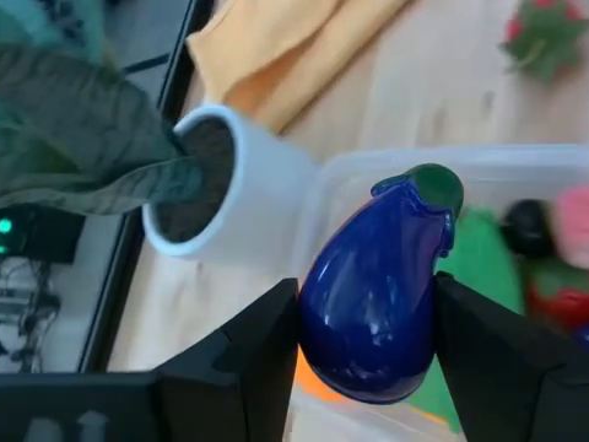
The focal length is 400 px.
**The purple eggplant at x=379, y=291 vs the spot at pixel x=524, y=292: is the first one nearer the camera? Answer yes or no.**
yes

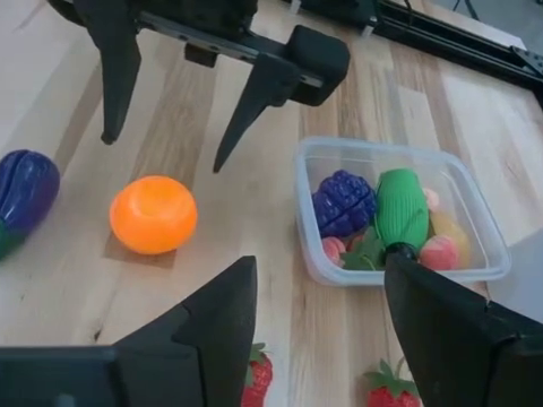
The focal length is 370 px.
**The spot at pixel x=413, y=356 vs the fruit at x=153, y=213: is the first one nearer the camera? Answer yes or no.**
yes

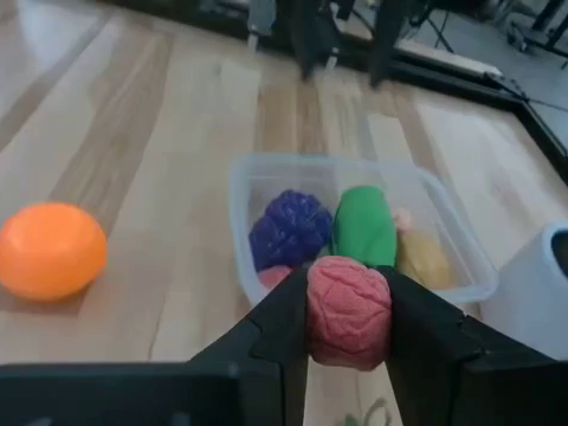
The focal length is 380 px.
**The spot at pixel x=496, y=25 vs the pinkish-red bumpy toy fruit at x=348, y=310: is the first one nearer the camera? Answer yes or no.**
no

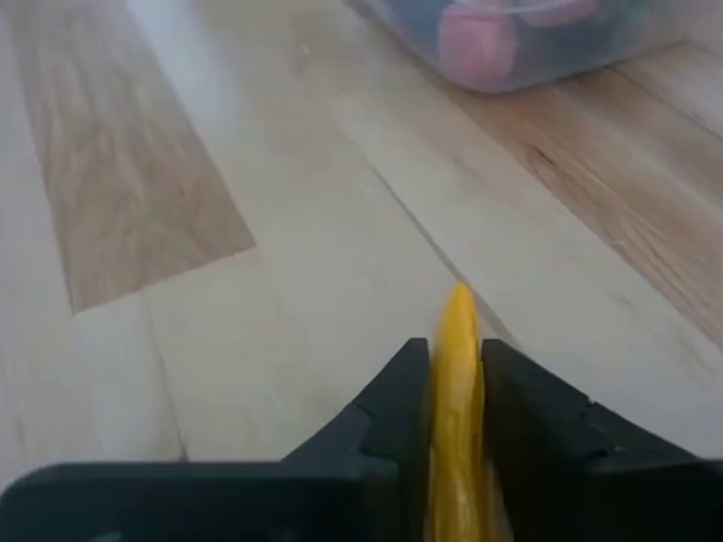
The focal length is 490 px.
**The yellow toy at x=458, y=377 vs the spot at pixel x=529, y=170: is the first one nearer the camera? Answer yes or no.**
yes

